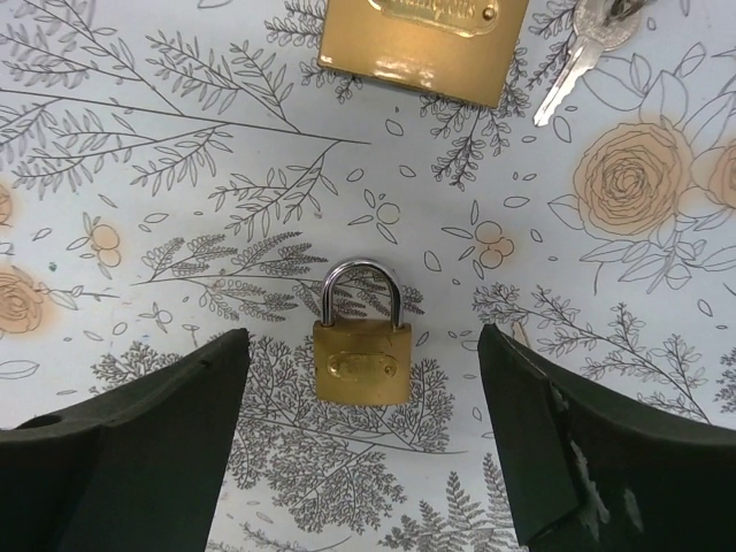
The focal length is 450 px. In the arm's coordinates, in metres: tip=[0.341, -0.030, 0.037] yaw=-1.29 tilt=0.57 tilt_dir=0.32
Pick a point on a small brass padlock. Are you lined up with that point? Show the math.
Small brass padlock: at (361, 353)
Spot straight below the gripper: (366, 315)
Gap right in the image ≈ -0.001 m
Gap up in the image ≈ -0.012 m
Image right, in the arm's axes = (cos(yaw), sin(yaw)) = (cos(-1.29), sin(-1.29)) = (0.277, -0.961)
Image up, in the arm's axes = (-sin(yaw), cos(yaw)) = (0.961, 0.277)
Move = gap right · image right + gap up · image up = -0.001 · (0.277, -0.961) + (-0.012) · (0.961, 0.277) = (-0.012, -0.002) m
Target = tip + move = (0.341, -0.030) + (-0.012, -0.002) = (0.329, -0.032) m
Length of the move = √((-0.012)² + (-0.002)²) = 0.012 m
Lined up (within 0.02 m)? 0.012 < 0.02, so yes
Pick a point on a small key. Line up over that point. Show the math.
Small key: at (599, 33)
Spot straight below the gripper: (366, 315)
Gap right in the image ≈ 0.074 m
Gap up in the image ≈ 0.095 m
Image right, in the arm's axes = (cos(yaw), sin(yaw)) = (cos(-1.29), sin(-1.29)) = (0.277, -0.961)
Image up, in the arm's axes = (-sin(yaw), cos(yaw)) = (0.961, 0.277)
Move = gap right · image right + gap up · image up = 0.074 · (0.277, -0.961) + 0.095 · (0.961, 0.277) = (0.112, -0.045) m
Target = tip + move = (0.341, -0.030) + (0.112, -0.045) = (0.453, -0.075) m
Length of the move = √(0.112² + (-0.045)²) = 0.121 m
Lined up before moving (within 0.02 m)? 0.121 ≥ 0.02, so no
